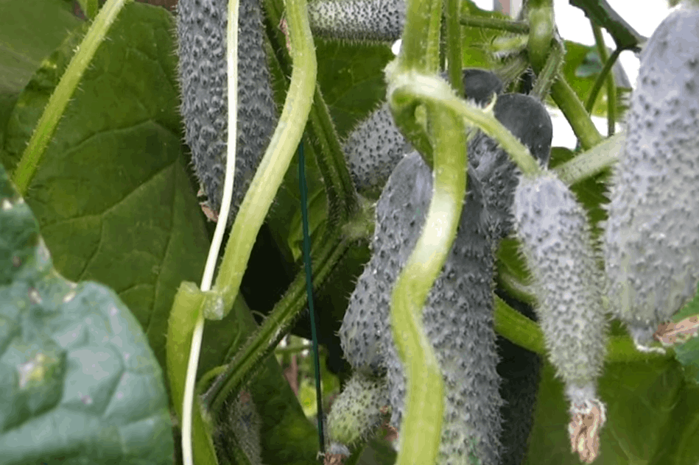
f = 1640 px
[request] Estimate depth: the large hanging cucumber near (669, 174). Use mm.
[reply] about 469 millimetres
